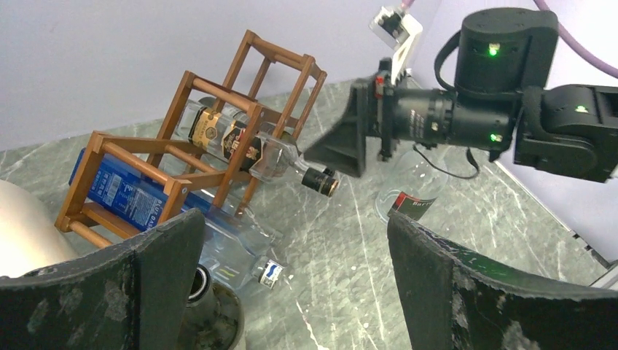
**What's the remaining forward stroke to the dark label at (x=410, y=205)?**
About 0.224 m.

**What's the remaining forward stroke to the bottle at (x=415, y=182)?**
About 0.241 m.

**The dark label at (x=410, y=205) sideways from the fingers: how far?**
Estimate: 0.180 m to the right.

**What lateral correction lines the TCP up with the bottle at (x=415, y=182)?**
Should be 0.180 m to the right.

